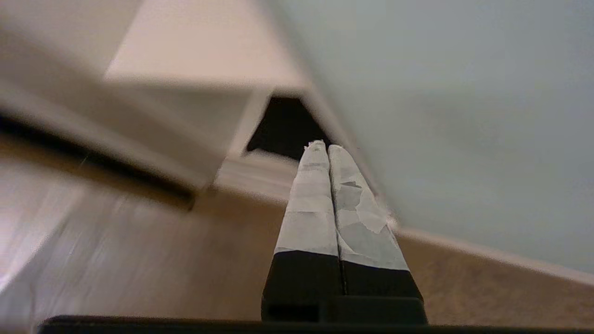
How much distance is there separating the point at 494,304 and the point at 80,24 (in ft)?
3.471

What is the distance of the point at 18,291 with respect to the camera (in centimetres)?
129.2

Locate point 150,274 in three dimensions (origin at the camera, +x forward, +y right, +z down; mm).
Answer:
(1065, -540, 381)

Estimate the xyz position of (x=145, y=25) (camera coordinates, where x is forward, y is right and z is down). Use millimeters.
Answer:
(620, -325, -299)

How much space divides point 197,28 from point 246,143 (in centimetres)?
49.1

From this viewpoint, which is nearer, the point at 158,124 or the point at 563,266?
the point at 563,266

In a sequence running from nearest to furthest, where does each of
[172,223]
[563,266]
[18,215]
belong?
1. [563,266]
2. [172,223]
3. [18,215]

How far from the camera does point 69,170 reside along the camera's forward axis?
716 millimetres

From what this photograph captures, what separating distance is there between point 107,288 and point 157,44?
99.1cm

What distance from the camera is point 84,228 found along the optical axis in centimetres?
128.2

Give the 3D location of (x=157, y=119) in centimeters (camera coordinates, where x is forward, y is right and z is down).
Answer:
(77.5, -37.3, -12.6)

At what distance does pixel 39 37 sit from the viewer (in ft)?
1.749

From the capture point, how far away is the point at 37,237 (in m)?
1.386

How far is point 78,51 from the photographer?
0.578 meters

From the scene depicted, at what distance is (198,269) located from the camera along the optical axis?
39.33 inches

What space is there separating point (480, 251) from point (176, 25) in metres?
0.780

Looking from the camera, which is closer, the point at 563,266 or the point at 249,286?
the point at 563,266

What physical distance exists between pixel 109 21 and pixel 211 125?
14.65 inches

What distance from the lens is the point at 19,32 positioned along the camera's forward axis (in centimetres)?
51.2

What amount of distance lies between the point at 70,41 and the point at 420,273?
922mm

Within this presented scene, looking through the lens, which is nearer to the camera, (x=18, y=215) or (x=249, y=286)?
(x=249, y=286)

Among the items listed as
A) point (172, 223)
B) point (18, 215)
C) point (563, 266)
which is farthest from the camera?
point (18, 215)

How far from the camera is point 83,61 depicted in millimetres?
594
